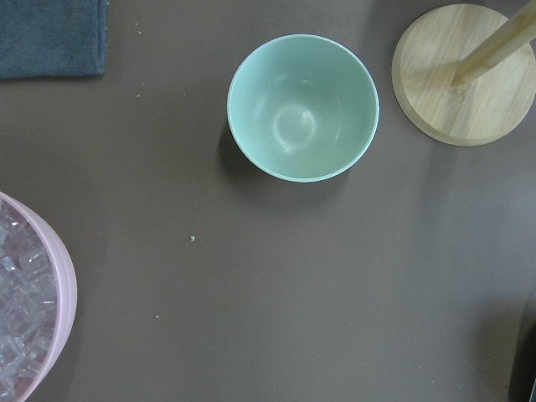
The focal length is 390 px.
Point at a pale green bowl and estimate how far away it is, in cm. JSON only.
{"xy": [304, 108], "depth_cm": 38.8}
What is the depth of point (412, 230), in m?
0.39
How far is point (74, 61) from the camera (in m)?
0.39
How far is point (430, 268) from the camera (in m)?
0.39
